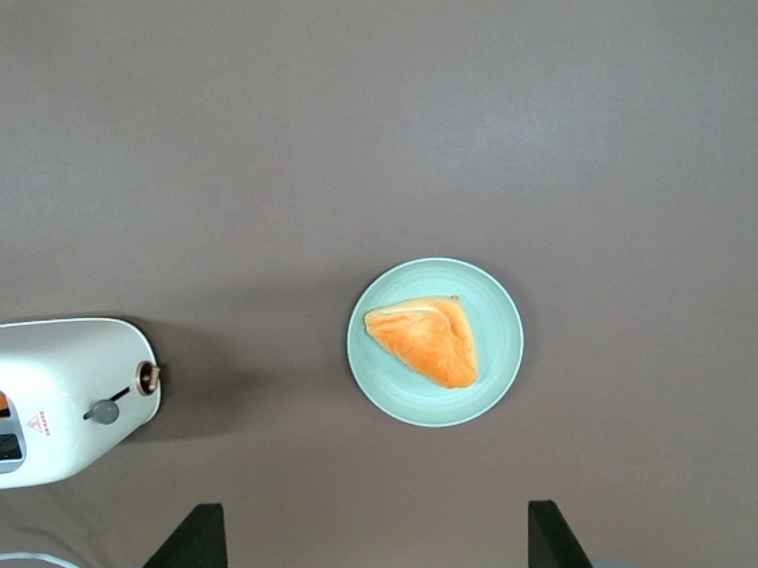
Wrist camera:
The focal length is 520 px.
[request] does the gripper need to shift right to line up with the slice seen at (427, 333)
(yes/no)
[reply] yes
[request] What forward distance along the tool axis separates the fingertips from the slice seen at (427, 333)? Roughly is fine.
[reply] ~41 cm
